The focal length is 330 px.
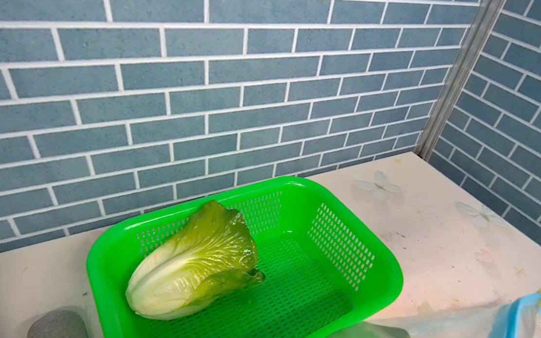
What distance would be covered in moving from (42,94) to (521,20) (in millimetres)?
875

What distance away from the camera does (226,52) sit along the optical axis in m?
0.53

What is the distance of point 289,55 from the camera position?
0.58 meters

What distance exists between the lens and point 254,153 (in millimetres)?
659

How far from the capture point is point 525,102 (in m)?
0.71

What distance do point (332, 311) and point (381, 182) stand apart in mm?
402

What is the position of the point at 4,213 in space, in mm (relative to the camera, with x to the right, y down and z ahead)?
(-390, 63, 484)

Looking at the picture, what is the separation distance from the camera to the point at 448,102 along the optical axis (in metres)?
0.84

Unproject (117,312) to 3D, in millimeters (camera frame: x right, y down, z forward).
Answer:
(-173, 153, 357)

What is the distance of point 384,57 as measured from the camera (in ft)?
2.28

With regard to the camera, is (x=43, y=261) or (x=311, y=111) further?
(x=311, y=111)

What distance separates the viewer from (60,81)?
1.443ft

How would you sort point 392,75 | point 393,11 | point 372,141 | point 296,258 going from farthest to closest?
point 372,141
point 392,75
point 393,11
point 296,258

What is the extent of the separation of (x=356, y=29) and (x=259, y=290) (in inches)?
18.21

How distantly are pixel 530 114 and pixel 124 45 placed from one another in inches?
31.20

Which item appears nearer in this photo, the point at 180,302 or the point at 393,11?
the point at 180,302

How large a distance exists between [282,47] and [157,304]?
41.6cm

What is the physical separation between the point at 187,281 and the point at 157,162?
0.23 metres

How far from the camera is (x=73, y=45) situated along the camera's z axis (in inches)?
16.84

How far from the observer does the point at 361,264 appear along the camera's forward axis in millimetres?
467

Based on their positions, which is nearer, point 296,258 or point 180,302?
point 180,302

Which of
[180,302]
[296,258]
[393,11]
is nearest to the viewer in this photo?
[180,302]

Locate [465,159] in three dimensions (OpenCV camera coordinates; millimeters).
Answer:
(501, -18, 833)
